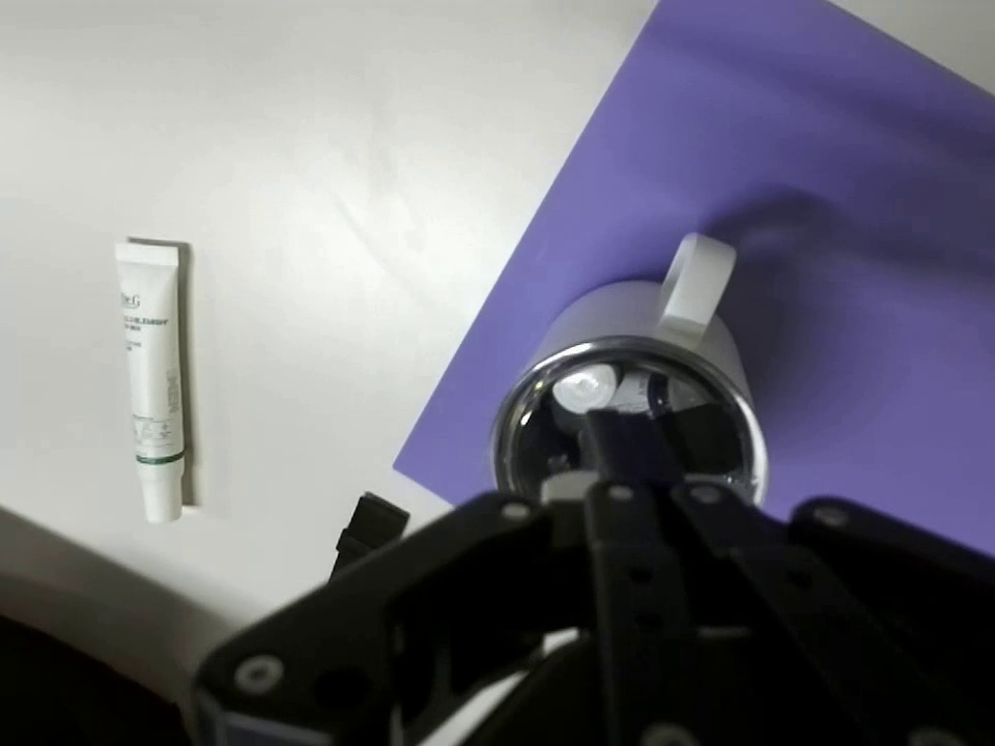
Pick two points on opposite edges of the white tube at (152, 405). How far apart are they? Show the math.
True size ≈ 14.3 cm
Opposite edges: (147, 245), (156, 522)
Apparent size = sqrt((156 - 147)^2 + (522 - 245)^2) = 277 px
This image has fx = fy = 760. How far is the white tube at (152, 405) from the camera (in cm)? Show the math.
Depth = focal length * true size / apparent size = 760 * 14.3 / 277 = 39.2 cm
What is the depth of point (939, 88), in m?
0.274
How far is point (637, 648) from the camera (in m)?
0.084
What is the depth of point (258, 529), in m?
0.406
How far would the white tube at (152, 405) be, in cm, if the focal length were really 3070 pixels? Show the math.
Depth = focal length * true size / apparent size = 3070 * 14.3 / 277 = 158.5 cm
